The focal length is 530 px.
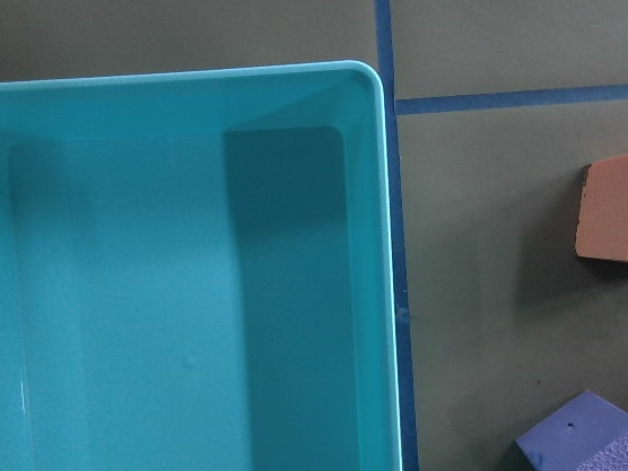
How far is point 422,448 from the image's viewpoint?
0.352 metres

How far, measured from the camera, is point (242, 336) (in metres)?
0.346

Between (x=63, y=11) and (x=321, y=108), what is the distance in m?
0.184

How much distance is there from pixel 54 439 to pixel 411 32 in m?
0.358

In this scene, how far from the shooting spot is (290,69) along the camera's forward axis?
241 millimetres

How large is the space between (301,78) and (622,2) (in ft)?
0.790

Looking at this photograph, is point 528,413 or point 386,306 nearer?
point 386,306

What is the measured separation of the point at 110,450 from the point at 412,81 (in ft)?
1.035

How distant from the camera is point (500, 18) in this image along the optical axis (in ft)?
1.136

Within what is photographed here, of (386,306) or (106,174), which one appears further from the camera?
(106,174)

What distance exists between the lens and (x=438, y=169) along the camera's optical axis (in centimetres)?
34.8

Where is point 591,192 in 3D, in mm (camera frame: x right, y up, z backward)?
(177, 27, -340)

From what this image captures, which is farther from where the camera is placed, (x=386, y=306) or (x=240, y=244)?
(x=240, y=244)

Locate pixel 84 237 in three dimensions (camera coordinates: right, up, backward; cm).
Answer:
(-15.1, -0.1, -34.1)

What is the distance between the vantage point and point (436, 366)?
35.1cm

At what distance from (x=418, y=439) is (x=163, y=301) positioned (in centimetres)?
19.4

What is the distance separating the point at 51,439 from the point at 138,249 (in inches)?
5.57

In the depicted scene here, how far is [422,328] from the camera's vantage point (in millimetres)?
350

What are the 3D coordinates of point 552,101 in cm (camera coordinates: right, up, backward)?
(15.6, 8.8, -34.8)

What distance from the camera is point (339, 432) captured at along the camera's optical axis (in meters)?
0.349

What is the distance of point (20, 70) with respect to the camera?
1.113 feet
